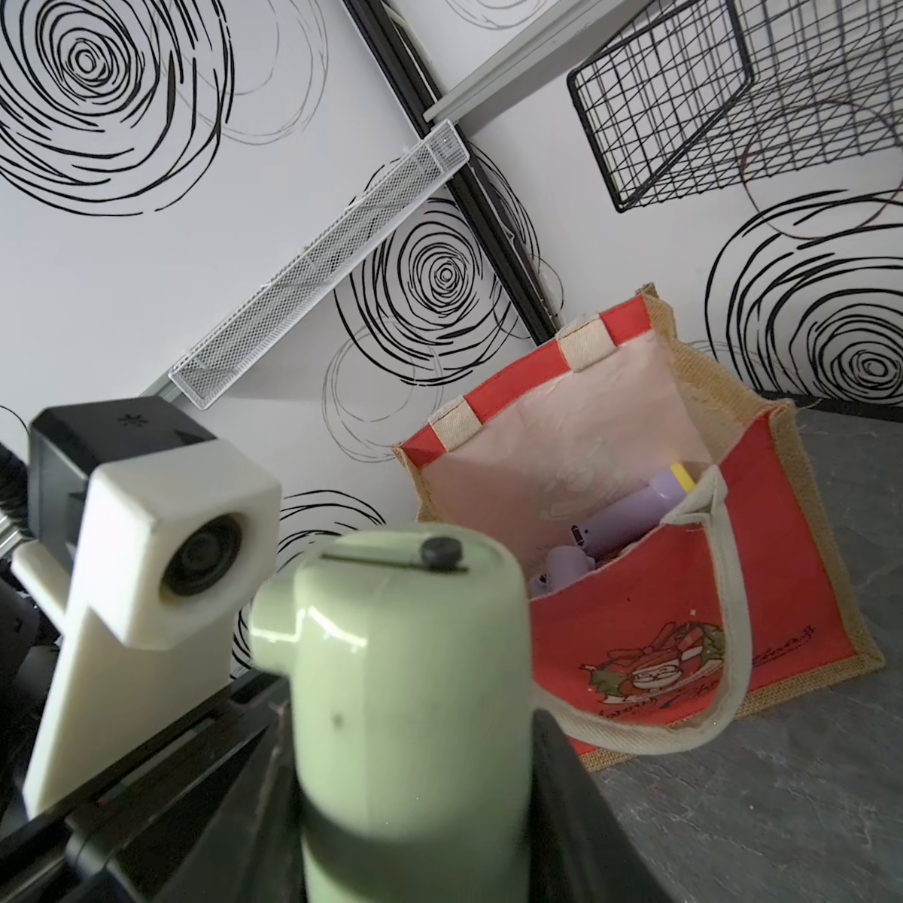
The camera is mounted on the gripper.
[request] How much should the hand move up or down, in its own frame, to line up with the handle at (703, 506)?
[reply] Down 4.5 centimetres
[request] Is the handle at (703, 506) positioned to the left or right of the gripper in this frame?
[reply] Right
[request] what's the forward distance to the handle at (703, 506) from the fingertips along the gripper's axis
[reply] 14.8 centimetres
